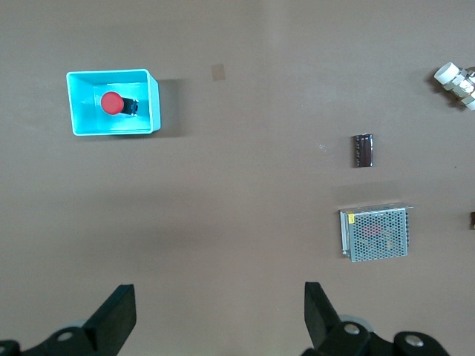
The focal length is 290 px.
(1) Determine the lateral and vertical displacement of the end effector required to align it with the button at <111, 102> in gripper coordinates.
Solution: Left: 0.207 m; up: 0.167 m.
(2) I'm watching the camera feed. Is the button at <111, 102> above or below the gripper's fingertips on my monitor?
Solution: Above.
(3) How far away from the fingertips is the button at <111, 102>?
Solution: 0.429 m.
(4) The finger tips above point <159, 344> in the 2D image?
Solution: Yes.
